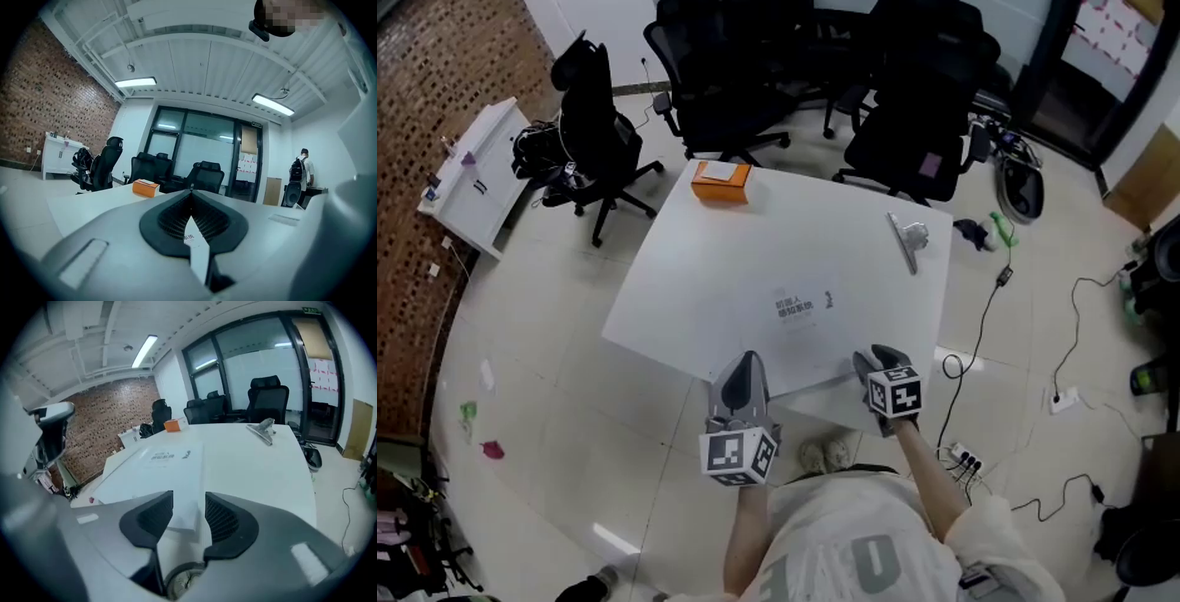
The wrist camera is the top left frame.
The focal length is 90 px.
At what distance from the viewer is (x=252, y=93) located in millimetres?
1718

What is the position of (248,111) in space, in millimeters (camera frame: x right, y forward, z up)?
(1664, 2153, 1041)

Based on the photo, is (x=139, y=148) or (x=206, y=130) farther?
(x=206, y=130)

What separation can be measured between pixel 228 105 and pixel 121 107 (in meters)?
3.43

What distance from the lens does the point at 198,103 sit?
2301mm

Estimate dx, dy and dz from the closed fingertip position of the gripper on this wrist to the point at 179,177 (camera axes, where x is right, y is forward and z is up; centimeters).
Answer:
(-28.8, 219.1, -74.0)

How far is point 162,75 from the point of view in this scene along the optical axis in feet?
5.90

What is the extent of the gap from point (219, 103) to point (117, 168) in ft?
11.24

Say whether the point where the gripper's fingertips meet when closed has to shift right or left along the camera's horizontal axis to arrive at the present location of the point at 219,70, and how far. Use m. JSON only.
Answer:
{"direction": "right", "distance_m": 0.599}

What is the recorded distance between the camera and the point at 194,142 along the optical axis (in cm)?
248.7

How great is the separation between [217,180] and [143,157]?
1.45 meters

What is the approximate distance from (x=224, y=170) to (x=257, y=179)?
109.5 cm

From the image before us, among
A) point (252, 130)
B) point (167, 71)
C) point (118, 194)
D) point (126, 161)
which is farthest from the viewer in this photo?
point (252, 130)

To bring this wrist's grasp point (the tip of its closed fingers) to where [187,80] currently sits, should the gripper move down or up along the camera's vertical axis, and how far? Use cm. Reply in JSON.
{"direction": "up", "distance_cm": 170.4}

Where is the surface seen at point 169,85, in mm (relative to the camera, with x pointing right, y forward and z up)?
(-542, 2099, 1708)

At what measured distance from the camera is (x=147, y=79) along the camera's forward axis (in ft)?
4.82

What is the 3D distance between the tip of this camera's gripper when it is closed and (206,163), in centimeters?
144.1

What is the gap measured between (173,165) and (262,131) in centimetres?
298.2

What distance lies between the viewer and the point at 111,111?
2180 mm

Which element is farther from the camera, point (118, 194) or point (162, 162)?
point (162, 162)

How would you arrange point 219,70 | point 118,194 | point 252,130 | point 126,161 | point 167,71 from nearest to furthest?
1. point 118,194
2. point 219,70
3. point 167,71
4. point 126,161
5. point 252,130

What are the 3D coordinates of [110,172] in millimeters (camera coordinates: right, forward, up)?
(-1126, 975, -350)

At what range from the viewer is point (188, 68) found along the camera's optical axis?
5.057 ft

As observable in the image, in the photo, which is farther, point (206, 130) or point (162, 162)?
point (206, 130)

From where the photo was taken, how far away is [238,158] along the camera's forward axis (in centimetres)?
233.2

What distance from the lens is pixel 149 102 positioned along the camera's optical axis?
2424mm

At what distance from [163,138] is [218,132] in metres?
1.64
